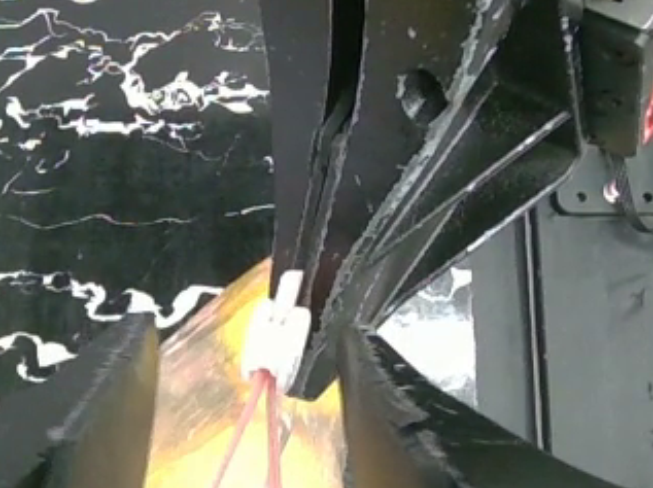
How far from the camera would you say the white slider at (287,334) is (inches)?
6.2 inches.

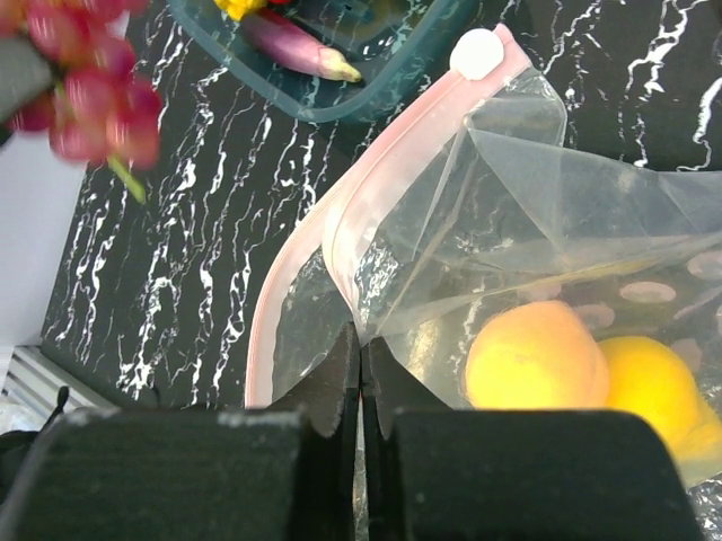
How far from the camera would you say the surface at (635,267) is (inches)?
12.1 inches.

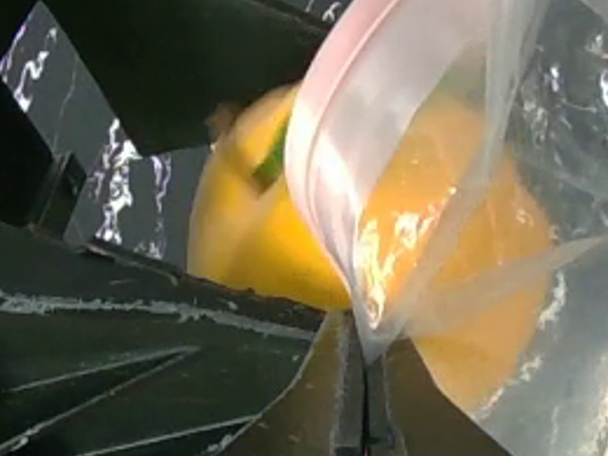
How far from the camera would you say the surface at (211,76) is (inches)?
9.2 inches.

